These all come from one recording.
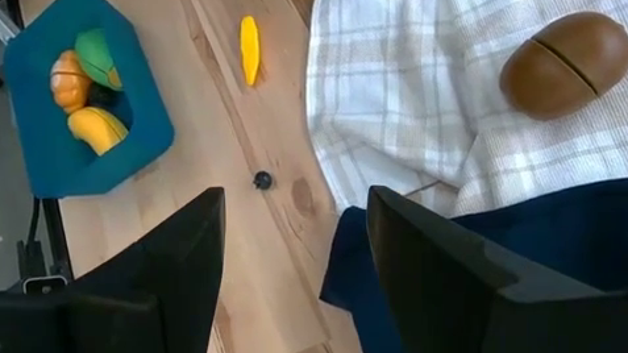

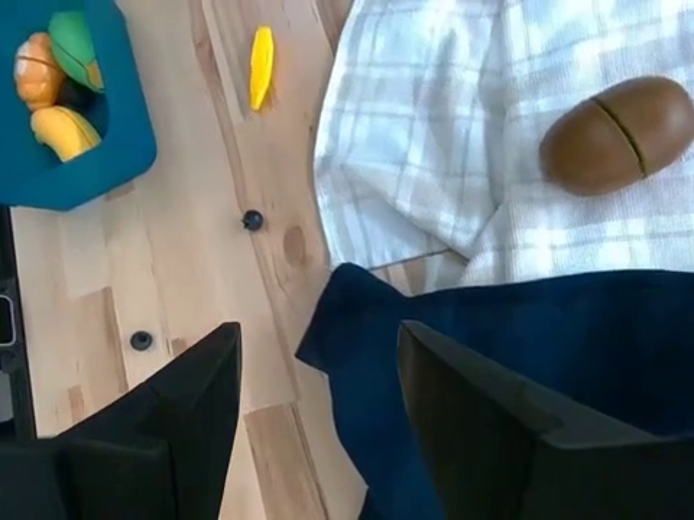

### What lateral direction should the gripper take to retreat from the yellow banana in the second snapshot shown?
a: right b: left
a: right

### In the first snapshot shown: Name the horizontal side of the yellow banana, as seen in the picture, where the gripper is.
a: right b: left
a: right

